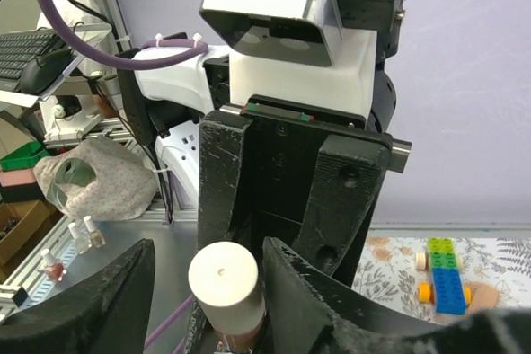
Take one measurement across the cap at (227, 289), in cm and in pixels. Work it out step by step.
True size ≈ 2.2 cm
Endpoints: (194, 296), (261, 283)
Size in pixels = sqrt((261 - 194)^2 + (296 - 283)^2) = 68 px
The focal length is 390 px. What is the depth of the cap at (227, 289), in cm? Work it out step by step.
Depth = focal length * true size / size in pixels = 390 * 2.2 / 68 = 12.6 cm
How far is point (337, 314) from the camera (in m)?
0.074
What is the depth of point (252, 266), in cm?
12.8
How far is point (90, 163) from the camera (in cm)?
80.7
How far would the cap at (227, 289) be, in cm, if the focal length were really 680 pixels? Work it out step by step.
Depth = focal length * true size / size in pixels = 680 * 2.2 / 68 = 22.0 cm
